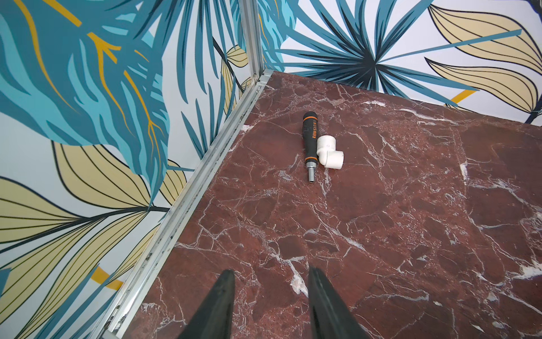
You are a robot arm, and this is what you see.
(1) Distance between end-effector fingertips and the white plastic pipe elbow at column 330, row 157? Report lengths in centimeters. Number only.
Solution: 30.4
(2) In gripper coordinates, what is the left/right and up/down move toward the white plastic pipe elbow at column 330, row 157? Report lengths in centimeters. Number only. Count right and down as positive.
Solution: 11.6, 6.0
